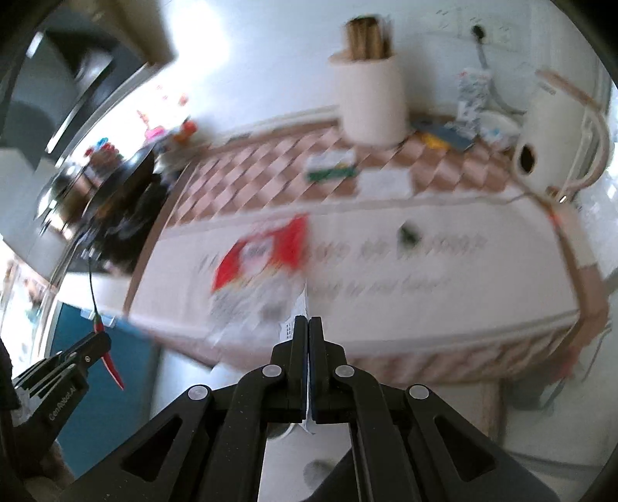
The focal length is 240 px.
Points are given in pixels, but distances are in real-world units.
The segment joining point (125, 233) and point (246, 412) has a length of 27.9 inches.
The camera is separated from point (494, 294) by 9.6 inches.
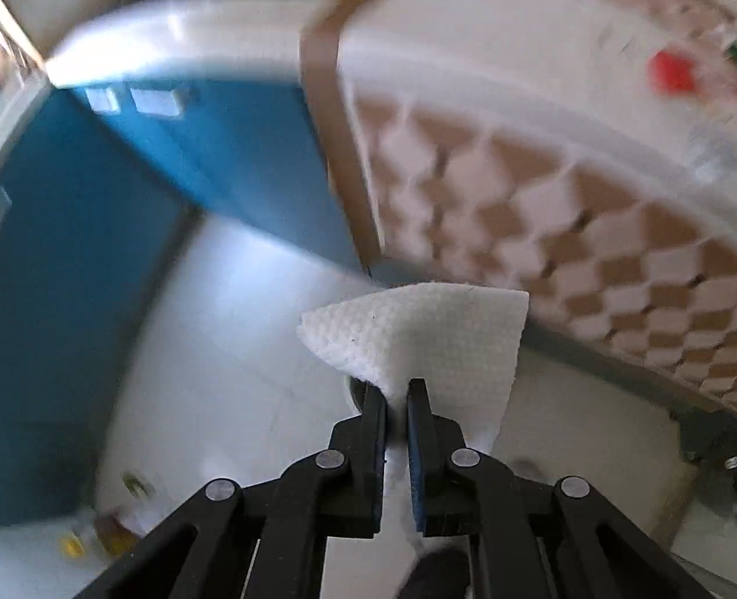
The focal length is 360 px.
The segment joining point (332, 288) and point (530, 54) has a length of 32.9 inches.
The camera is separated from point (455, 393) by 5.7 inches.
